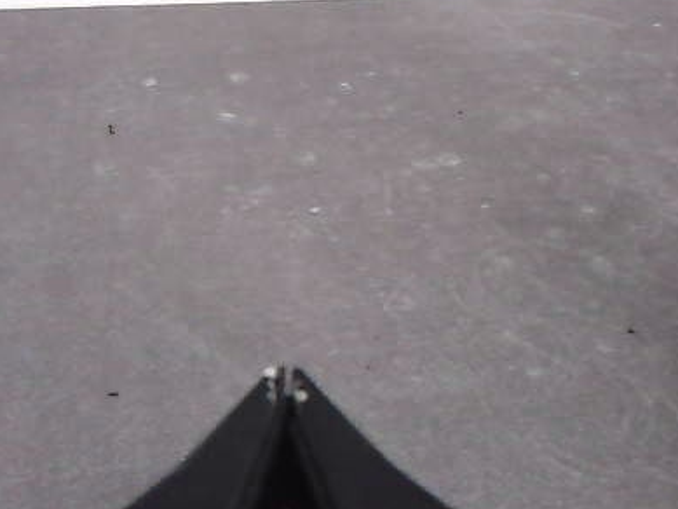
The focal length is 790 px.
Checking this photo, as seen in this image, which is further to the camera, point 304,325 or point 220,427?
point 304,325

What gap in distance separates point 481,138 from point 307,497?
449 millimetres

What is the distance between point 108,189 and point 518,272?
0.749 feet

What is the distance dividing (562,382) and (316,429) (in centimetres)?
24.4

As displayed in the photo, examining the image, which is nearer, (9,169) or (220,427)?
(220,427)

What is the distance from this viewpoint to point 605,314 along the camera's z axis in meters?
0.37

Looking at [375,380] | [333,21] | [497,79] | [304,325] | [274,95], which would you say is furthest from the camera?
[333,21]

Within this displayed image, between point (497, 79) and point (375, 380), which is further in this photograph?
point (497, 79)

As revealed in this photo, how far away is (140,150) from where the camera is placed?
0.49 metres

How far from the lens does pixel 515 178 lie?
47.9 centimetres

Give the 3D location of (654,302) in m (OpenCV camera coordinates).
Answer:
(0.146, 0.022, 0.380)

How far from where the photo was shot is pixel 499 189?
467mm

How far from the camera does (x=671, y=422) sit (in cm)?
31.5

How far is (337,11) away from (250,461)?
0.71 m

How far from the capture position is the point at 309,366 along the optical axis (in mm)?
328

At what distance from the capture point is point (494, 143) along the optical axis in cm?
51.8

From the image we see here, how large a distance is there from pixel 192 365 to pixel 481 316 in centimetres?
13.2

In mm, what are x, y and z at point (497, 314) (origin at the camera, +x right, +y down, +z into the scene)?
(72, 27, 366)

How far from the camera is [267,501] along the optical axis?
0.11m

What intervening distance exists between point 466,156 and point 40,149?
10.46 inches

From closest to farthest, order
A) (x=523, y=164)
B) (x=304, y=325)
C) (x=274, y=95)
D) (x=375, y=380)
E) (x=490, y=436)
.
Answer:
(x=490, y=436)
(x=375, y=380)
(x=304, y=325)
(x=523, y=164)
(x=274, y=95)

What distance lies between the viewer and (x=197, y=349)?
13.09 inches

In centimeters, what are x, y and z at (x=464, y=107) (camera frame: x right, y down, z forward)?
(8.9, -10.5, 56.7)
